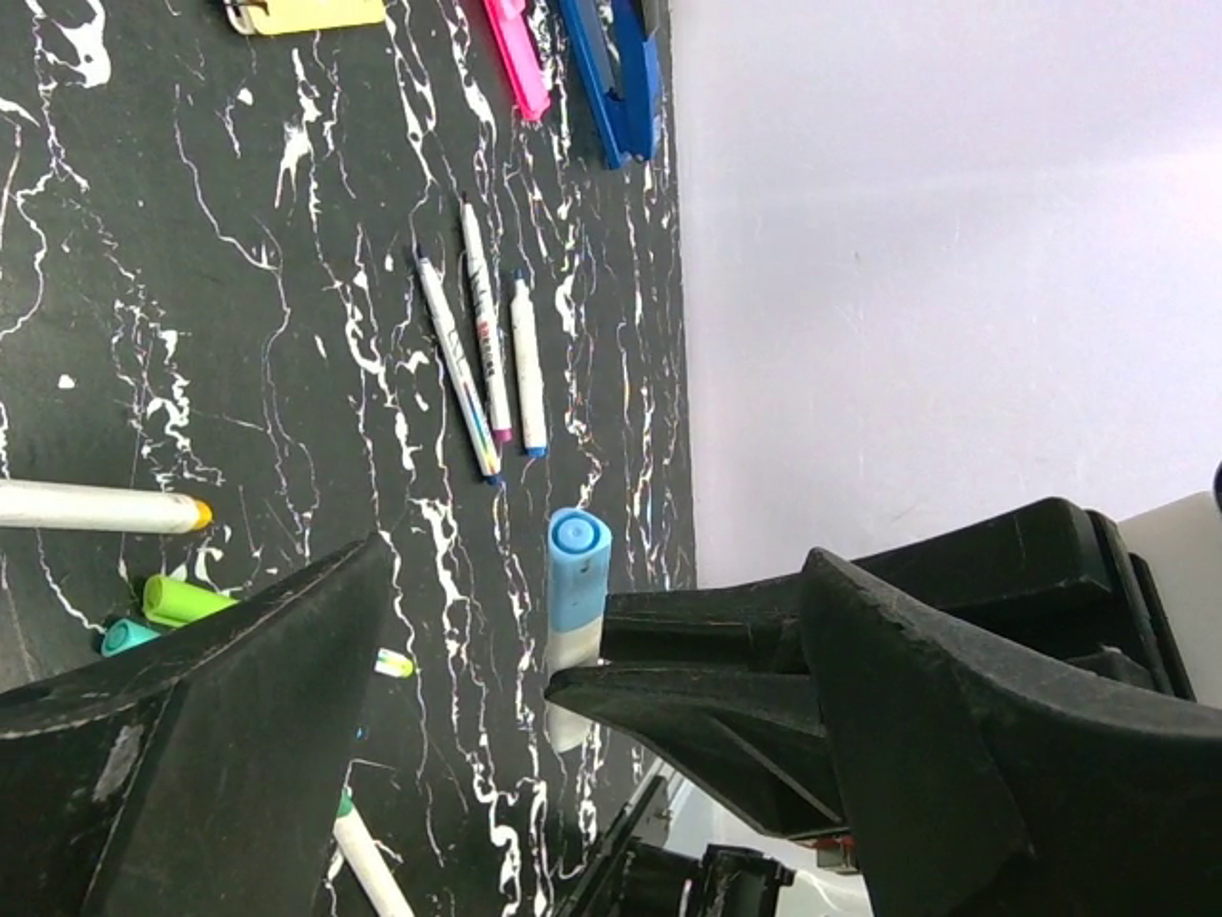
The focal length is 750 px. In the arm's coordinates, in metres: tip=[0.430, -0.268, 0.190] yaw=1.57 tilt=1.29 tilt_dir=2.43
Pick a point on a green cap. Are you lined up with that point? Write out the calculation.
Green cap: pixel (176, 602)
Spot straight below the gripper: (73, 514)
Offset right in the picture ≈ 0.030 m
Offset up in the picture ≈ -0.032 m
Picture right, in the arm's axes = (cos(yaw), sin(yaw)) = (cos(1.57), sin(1.57)) = (0.001, 1.000)
Picture up, in the arm's axes = (-sin(yaw), cos(yaw)) = (-1.000, 0.001)
Move = offset right * picture right + offset up * picture up = 0.030 * (0.001, 1.000) + (-0.032) * (-1.000, 0.001) = (0.032, 0.030) m
Goal = tip + move = (0.430, -0.268) + (0.032, 0.030) = (0.462, -0.238) m
Length of the move = sqrt(0.032^2 + 0.030^2) = 0.044 m
Lined up (within 0.02 m)? 0.044 >= 0.02, so no
